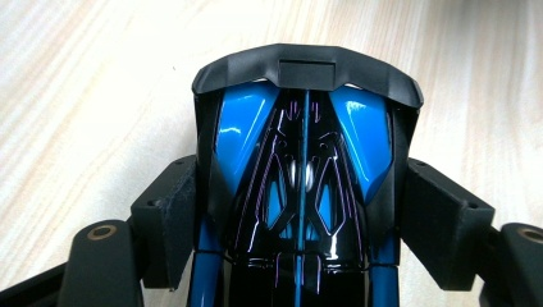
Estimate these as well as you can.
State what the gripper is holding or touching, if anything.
The gripper's jaws are on either side of a glossy blue-and-black toy car and appear to be touching it.
what depth is the blue-and-black toy car seen at x=301, y=173 at
Answer in metres. Number only.
0.074
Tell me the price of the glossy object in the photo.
I can't tell its price from the photo.
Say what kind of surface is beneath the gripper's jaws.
A light wood-grain surface
